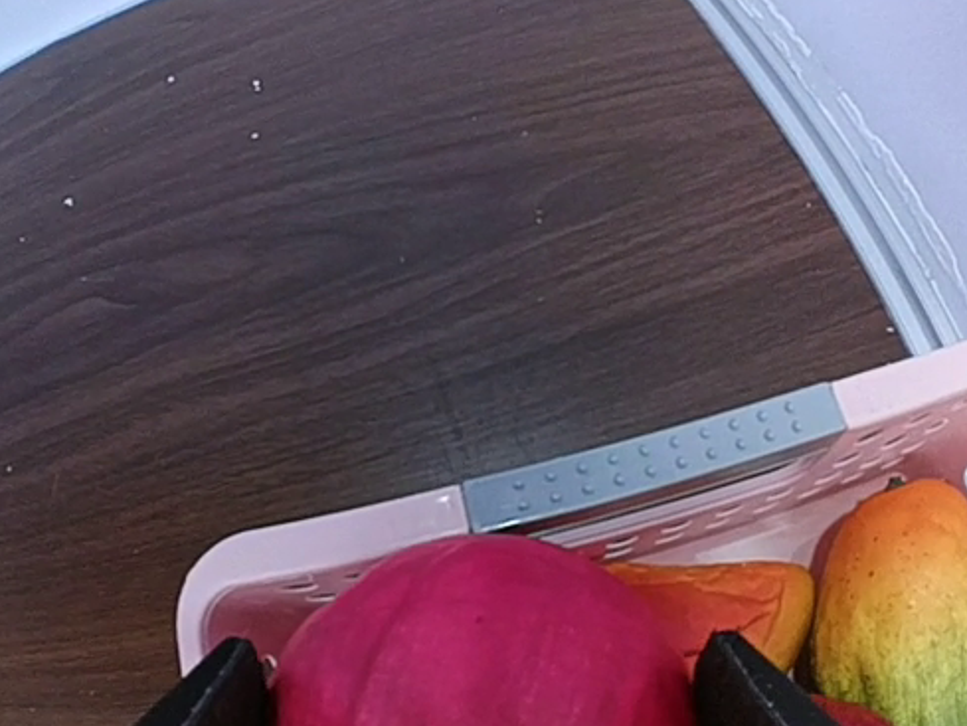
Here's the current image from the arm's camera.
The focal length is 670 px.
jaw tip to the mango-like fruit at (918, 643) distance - 4 in
